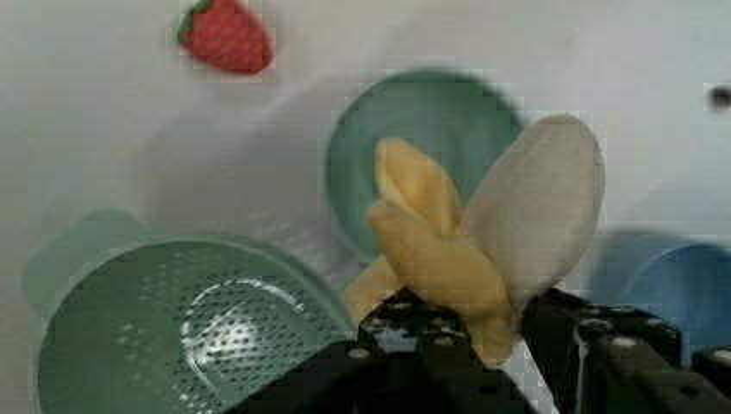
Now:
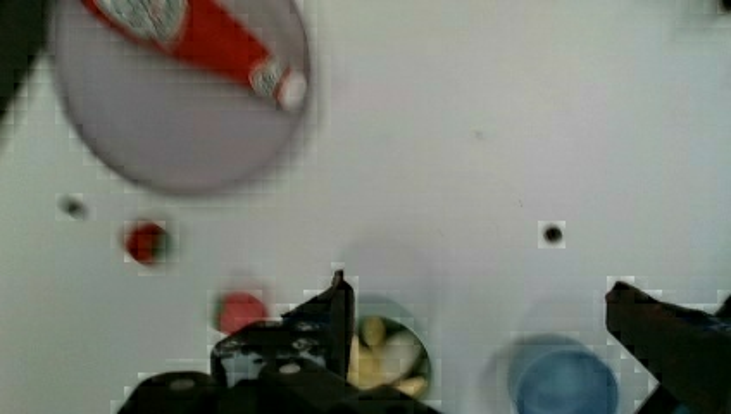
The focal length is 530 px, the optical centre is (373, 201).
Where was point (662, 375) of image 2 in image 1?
on the gripper
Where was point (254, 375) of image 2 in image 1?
on the gripper
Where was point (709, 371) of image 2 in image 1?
on the gripper
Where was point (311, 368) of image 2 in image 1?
on the gripper
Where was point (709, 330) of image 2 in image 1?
on the gripper
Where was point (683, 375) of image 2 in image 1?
on the gripper
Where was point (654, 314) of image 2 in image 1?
on the gripper
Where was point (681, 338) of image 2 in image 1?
on the gripper
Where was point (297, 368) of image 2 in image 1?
on the gripper
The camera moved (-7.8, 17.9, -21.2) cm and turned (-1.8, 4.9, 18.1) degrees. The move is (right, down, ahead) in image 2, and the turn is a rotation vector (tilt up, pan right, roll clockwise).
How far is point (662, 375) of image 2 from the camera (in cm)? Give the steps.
Same point in image 1: it moves with the camera, so can't triangulate
Estimated depth ~ 13.9 cm
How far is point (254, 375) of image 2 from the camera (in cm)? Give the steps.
Same point in image 1: it moves with the camera, so can't triangulate
Estimated depth ~ 10.4 cm
